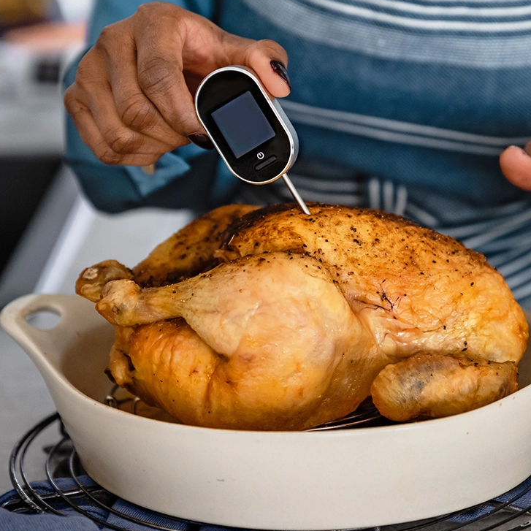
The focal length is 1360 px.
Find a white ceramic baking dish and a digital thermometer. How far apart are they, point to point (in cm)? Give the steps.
White ceramic baking dish: at (303, 459), depth ~ 69.2 cm
Digital thermometer: at (247, 128), depth ~ 77.6 cm
Gap across the image ~ 17.8 cm
Depth gap = 77.6 - 69.2 = 8.4 cm
Total distance = sqrt(gap across the image**2 + depth gap**2) = sqrt(17.8**2 + 8.4**2) = 19.7 cm
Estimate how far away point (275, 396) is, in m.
0.721
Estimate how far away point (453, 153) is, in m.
1.052
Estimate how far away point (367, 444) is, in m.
0.692
